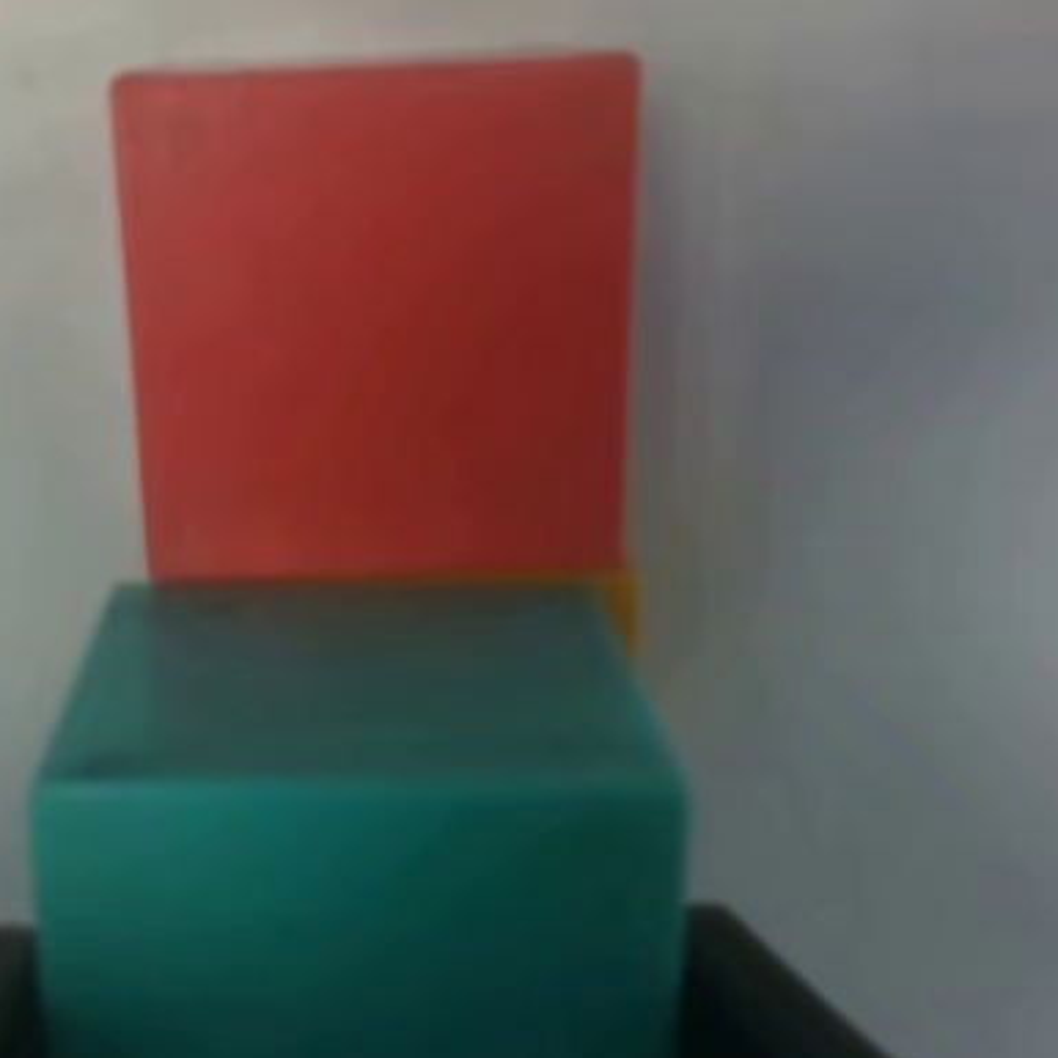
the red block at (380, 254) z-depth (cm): 13.8
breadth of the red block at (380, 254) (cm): 4.2
